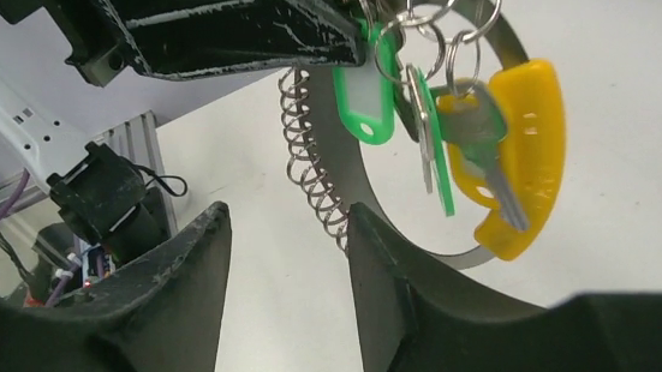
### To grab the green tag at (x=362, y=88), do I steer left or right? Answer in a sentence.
Relative to my fingers, the green tag at (x=362, y=88) is on my right.

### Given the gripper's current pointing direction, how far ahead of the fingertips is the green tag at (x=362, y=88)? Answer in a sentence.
The forward distance from the fingertips along the gripper's pointing direction to the green tag at (x=362, y=88) is 0.031 meters.

